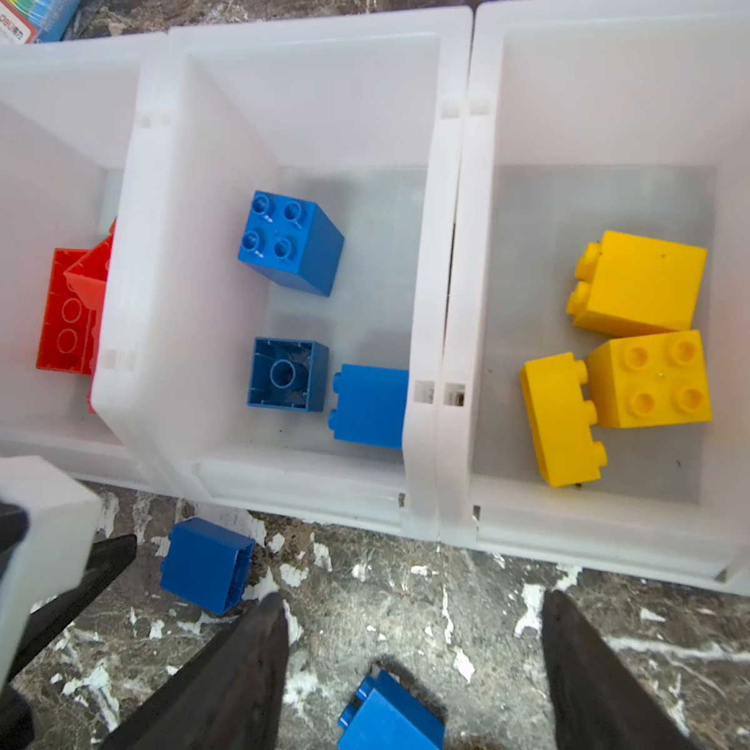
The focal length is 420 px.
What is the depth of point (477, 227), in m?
0.135
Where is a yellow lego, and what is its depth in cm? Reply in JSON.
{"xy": [571, 459], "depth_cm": 16.5}
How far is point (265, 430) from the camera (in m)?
0.225
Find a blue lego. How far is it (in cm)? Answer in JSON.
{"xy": [292, 243], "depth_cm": 18.5}
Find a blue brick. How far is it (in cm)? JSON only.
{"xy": [367, 417], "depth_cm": 18.3}
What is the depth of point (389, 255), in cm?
22.1
